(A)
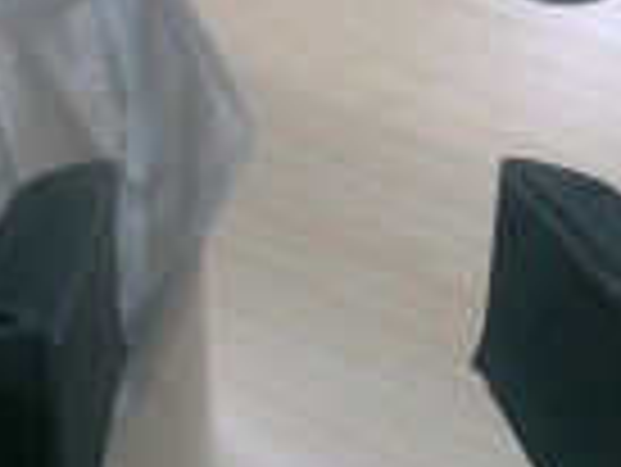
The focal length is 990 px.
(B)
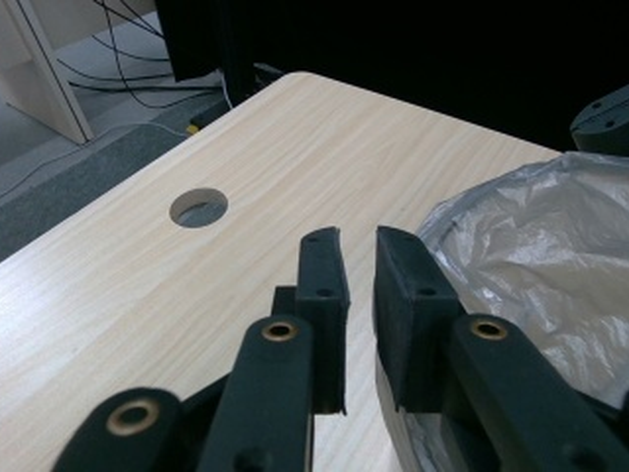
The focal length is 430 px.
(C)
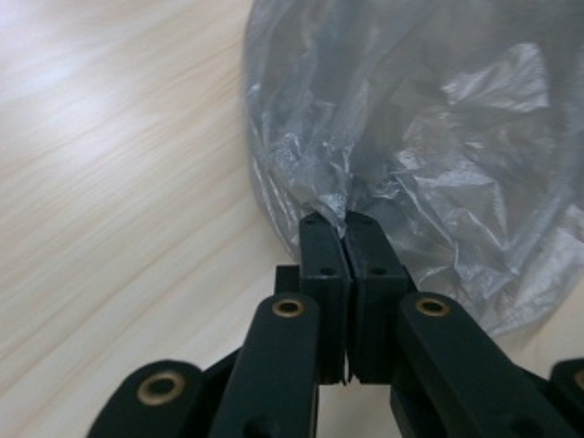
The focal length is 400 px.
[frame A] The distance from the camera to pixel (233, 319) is 311 mm.
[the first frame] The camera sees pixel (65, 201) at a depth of 92 mm.
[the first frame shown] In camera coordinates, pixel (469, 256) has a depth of 326 mm.
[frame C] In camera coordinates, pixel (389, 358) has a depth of 81 mm.
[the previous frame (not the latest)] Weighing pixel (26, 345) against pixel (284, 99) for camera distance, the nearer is pixel (26, 345).
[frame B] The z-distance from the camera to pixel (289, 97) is 494 mm.
